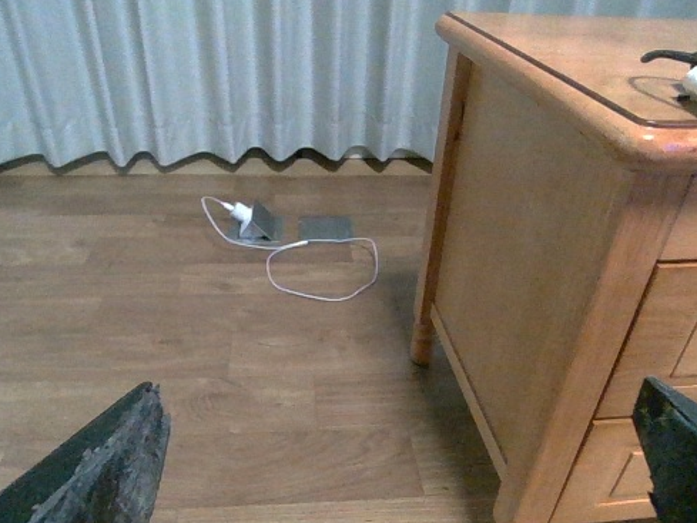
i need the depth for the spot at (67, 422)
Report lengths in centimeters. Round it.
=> 80 cm
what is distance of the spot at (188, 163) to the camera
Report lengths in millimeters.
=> 1655 mm
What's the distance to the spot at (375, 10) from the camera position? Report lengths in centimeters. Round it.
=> 147 cm
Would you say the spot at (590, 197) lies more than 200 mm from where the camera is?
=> yes
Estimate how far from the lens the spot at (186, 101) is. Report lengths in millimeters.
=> 1516 mm
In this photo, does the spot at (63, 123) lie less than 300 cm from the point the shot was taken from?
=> yes
